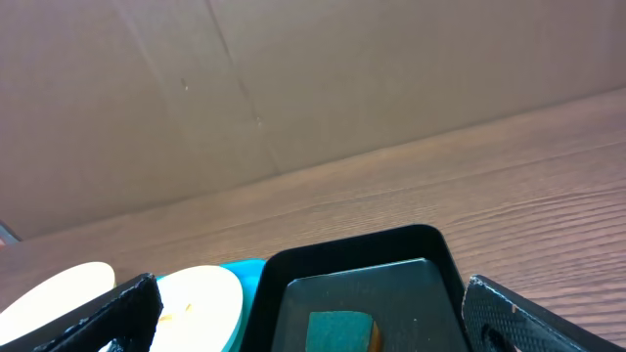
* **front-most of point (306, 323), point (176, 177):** point (306, 323)
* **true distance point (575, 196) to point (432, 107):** 26.7 centimetres
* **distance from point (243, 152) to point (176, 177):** 16.6 centimetres
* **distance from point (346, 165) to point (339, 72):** 16.7 centimetres
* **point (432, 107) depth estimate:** 55.9 centimetres
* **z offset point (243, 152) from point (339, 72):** 9.1 centimetres
